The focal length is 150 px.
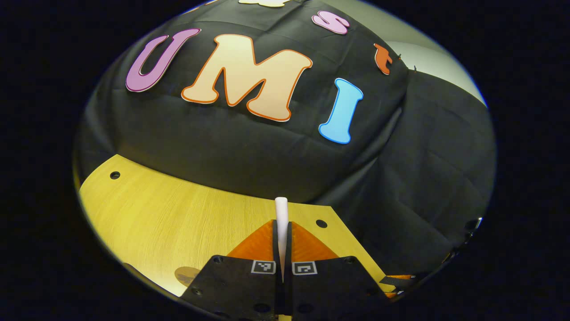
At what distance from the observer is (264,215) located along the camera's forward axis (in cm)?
50.6

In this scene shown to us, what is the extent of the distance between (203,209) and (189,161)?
0.194 m

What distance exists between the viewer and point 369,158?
660 millimetres

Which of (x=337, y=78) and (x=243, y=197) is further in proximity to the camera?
(x=243, y=197)

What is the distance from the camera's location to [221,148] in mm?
436

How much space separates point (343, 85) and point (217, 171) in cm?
60.1

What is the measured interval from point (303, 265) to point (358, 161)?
0.705 metres

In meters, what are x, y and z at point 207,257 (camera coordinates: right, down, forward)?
(-0.205, 0.284, 0.257)

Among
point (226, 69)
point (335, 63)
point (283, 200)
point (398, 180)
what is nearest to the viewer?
point (283, 200)

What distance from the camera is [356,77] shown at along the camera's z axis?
1.453ft

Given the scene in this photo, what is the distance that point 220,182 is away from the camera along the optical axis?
50.4cm

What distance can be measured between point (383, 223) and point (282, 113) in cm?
76.5

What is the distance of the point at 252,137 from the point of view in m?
0.450

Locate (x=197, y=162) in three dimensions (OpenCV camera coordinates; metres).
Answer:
(-0.306, -0.003, 0.431)

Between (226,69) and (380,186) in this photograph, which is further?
(380,186)

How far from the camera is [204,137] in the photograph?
0.397 m

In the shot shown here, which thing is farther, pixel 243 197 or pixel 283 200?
pixel 243 197

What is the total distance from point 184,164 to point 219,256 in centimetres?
48.1

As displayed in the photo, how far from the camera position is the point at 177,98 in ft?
0.967

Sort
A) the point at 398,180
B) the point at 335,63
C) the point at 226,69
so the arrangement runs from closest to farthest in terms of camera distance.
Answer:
the point at 226,69
the point at 335,63
the point at 398,180

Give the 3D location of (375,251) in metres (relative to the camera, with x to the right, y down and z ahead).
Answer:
(0.517, 0.575, 0.534)

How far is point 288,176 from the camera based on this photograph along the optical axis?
0.578 metres

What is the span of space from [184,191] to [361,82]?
2.847 ft
